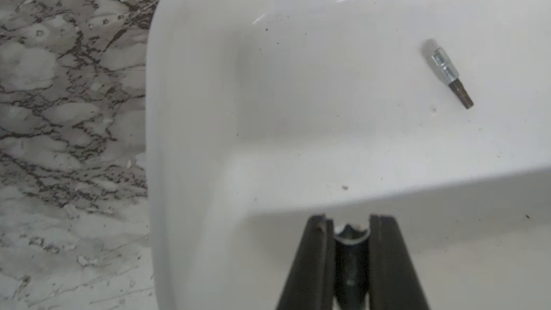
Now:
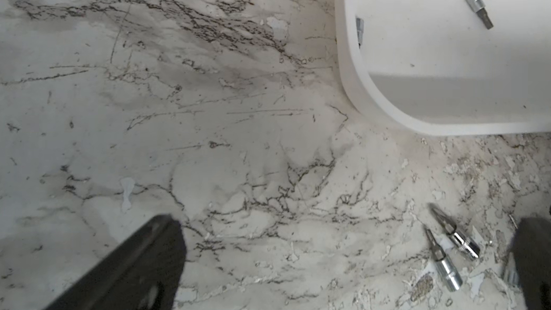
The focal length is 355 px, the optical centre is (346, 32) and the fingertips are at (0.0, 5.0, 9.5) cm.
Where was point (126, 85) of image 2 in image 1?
out of view
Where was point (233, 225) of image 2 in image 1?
out of view
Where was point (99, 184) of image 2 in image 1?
out of view
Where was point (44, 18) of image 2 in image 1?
out of view
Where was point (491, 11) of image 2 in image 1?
[470, 78]
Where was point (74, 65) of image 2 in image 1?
out of view
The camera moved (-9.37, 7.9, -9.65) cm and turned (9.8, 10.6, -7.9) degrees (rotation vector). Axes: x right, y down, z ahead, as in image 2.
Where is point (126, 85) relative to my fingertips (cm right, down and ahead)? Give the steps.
Same point in image 1: out of view, so can't triangulate
Depth: about 20.6 cm
Right of the camera: about -12.8 cm
Down from the camera: about 2.9 cm
From the fingertips = (right, down, depth) - fingertips = (-12.8, 2.9, 20.6) - (0.0, 5.0, 9.5) = (-12.8, -2.1, 11.1) cm
Between the fingers? no
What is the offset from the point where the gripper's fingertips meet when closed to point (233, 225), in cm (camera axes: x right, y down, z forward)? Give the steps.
Same point in image 1: out of view, so can't triangulate
Depth: about 20.0 cm
Right of the camera: about -6.4 cm
Down from the camera: about 10.2 cm
From the fingertips = (right, down, depth) - fingertips = (-6.4, 10.2, 20.0) - (0.0, 5.0, 9.5) = (-6.4, 5.2, 10.5) cm
Between the fingers? no
